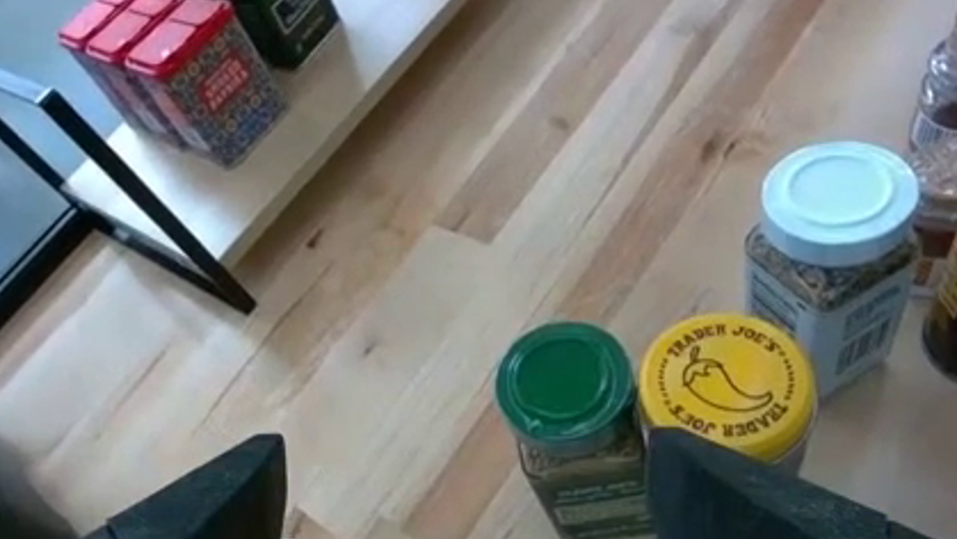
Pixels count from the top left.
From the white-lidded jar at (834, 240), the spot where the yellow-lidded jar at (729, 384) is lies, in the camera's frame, 4.1cm to the left, 4.5cm down and 1.5cm back.
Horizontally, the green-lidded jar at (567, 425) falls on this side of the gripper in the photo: right
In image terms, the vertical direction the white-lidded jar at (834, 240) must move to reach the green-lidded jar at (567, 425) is down.
